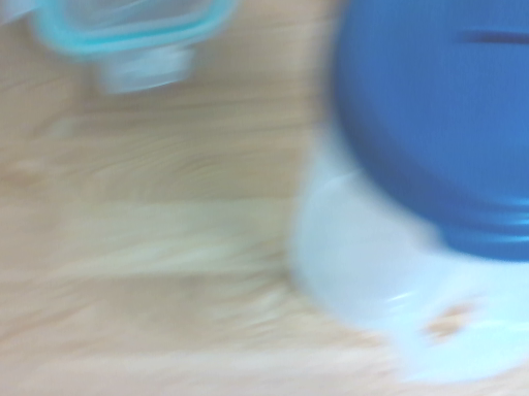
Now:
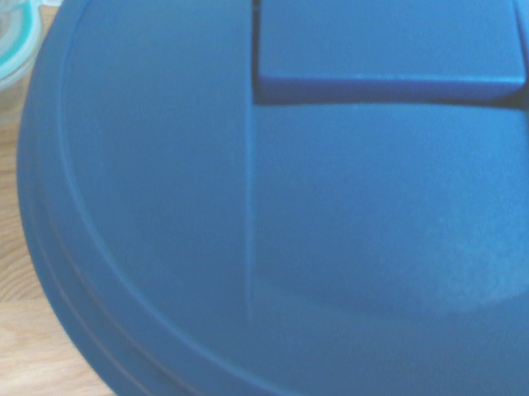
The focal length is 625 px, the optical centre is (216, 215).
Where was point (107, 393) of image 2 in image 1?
[258, 272]
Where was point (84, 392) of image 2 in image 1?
[241, 270]
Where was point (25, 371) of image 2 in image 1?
[198, 252]
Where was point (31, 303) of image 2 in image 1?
[201, 205]
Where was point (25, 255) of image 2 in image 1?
[195, 170]
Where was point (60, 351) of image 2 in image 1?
[223, 240]
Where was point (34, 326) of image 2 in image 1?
[204, 221]
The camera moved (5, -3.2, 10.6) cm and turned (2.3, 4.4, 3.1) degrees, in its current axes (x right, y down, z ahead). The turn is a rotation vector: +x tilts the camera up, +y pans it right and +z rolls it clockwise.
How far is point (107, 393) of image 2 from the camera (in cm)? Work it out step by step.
Same point in image 1: (258, 272)
Lens distortion: small
Without the rotation = (258, 272) rotated by (-2.3, -4.4, -3.1) degrees = (214, 296)
Disparity in x = 214 - 107 = 107 px
Pixels from centre = 214 - 216 = -2 px
Depth = (focal length · move right - pixels from centre · move ahead) / disparity = (625 · 5 - (-2) · 10.6) / 107 = (3125 - (-21.2)) / 107 = 3146.2 / 107 = 29.4 cm
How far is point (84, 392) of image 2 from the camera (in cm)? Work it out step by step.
Same point in image 1: (241, 270)
Lens distortion: small
Without the rotation = (241, 270) rotated by (-2.3, -4.4, -3.1) degrees = (197, 295)
Disparity in x = 197 - 84 = 113 px
Pixels from centre = 197 - 216 = -19 px
Depth = (focal length · move right - pixels from centre · move ahead) / disparity = (625 · 5 - (-19) · 10.6) / 113 = (3125 - (-201.4)) / 113 = 3326.4 / 113 = 29.4 cm
